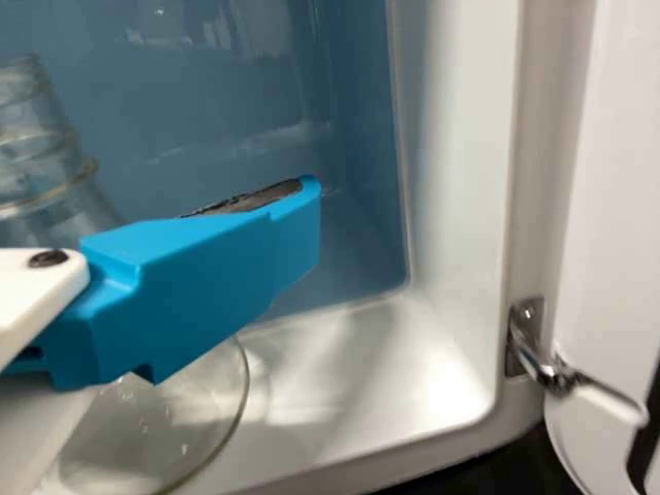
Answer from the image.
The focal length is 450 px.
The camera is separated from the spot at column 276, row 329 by 23 cm.
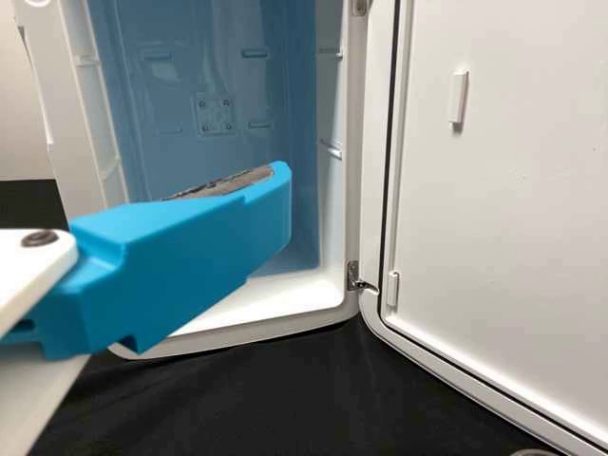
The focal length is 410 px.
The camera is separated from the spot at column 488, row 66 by 27 cm.
